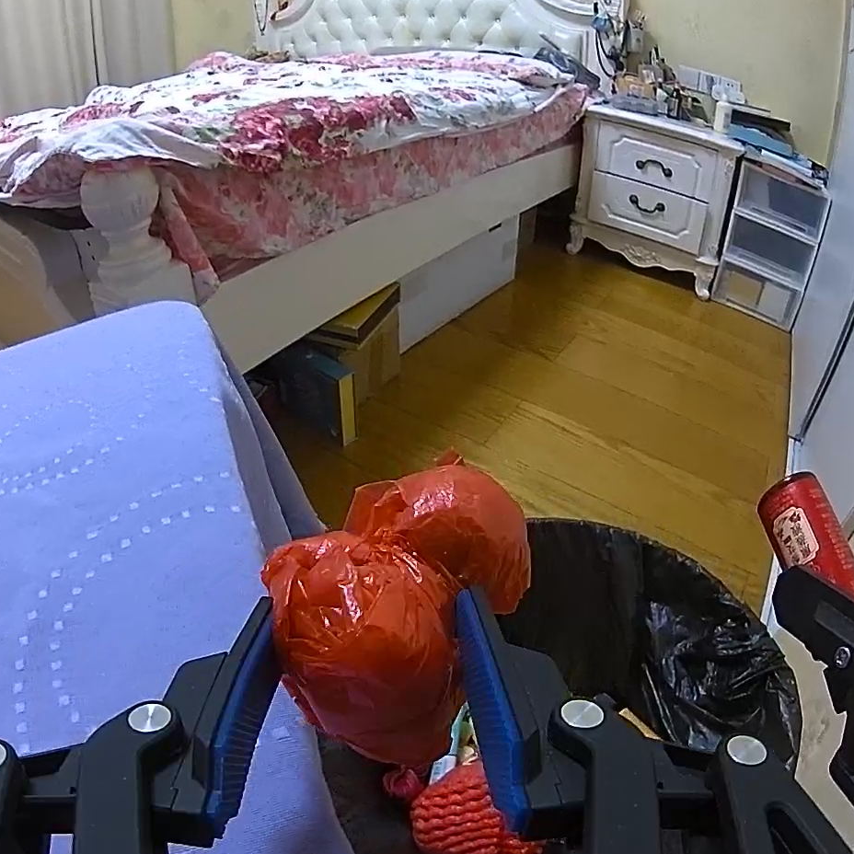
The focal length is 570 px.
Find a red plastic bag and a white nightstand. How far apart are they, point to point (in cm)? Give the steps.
Red plastic bag: pixel (363, 614), depth ~ 10.0 cm
White nightstand: pixel (655, 178), depth ~ 145.3 cm
Offset in the image plane ~ 133.4 cm
Depth offset = 145.3 - 10.0 = 135.3 cm
Distance = sqrt(offset in the image plane**2 + depth offset**2) = sqrt(133.4**2 + 135.3**2) = 190.0 cm
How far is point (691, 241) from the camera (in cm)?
150.4
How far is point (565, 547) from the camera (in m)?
0.347
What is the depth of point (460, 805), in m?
0.263
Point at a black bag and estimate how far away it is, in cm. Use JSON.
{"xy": [635, 622], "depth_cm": 33.2}
